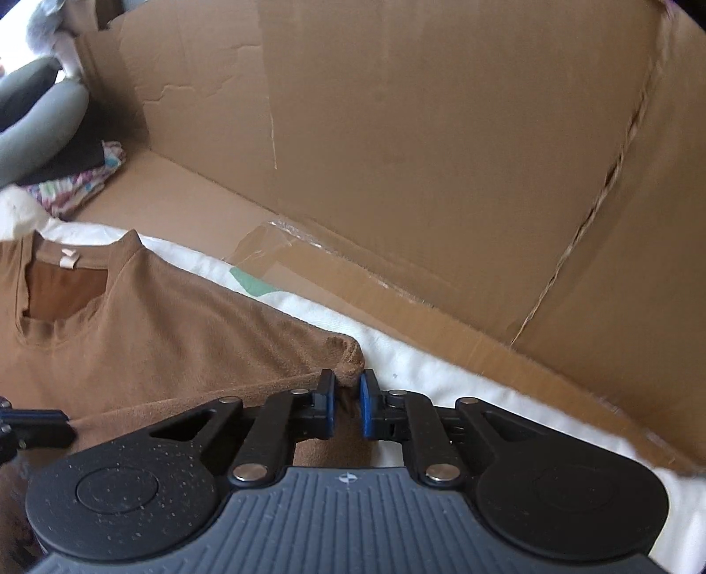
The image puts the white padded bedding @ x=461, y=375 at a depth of 6.8 in.
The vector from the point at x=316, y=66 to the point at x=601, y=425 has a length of 11.0 in.
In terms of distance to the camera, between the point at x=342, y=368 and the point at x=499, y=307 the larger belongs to the point at x=499, y=307.
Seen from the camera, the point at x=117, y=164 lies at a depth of 14.2 in.
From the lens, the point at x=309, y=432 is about 3.7 in away.
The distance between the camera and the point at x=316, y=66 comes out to 6.0 in.
